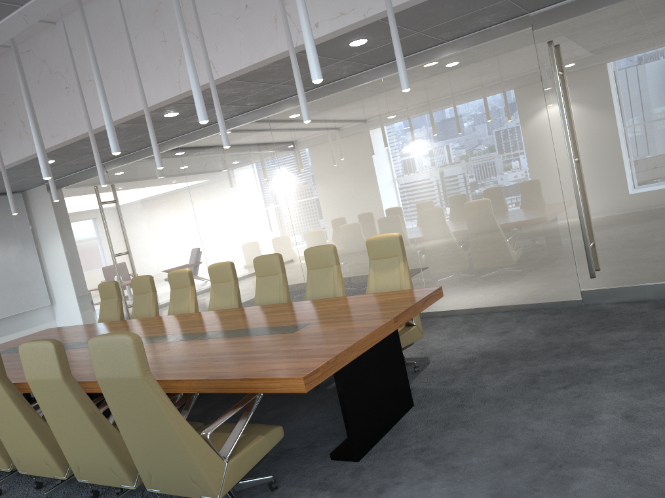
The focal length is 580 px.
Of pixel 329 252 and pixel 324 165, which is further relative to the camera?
pixel 324 165

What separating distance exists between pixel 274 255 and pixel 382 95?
268cm

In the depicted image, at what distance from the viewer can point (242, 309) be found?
658 cm

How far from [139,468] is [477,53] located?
5.91m

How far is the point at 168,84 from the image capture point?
6.93 meters

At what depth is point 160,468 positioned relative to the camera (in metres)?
3.64

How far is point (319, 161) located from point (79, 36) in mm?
3578

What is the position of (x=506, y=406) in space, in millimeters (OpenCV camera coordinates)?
(1378, 1253, 4611)

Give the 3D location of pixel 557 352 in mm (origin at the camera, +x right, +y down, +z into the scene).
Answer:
(2163, 996, 5592)

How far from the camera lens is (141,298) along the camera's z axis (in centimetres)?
849

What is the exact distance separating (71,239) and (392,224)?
292 inches

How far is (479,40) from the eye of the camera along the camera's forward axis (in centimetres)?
704

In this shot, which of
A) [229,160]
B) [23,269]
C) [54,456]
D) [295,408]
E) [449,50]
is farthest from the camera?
[23,269]

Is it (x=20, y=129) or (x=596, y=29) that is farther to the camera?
(x=20, y=129)

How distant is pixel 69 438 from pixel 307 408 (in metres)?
2.21

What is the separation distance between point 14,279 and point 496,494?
38.1 feet

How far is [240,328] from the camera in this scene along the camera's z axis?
551 centimetres

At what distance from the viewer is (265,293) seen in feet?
23.6

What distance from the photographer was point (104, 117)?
4650mm

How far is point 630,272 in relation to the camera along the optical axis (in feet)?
22.0

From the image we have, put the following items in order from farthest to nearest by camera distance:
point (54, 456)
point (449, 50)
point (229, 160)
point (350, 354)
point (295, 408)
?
point (229, 160) → point (449, 50) → point (295, 408) → point (54, 456) → point (350, 354)

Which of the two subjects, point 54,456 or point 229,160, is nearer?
point 54,456

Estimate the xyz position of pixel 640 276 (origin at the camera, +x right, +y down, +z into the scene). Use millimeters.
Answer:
(3528, 315, 6655)
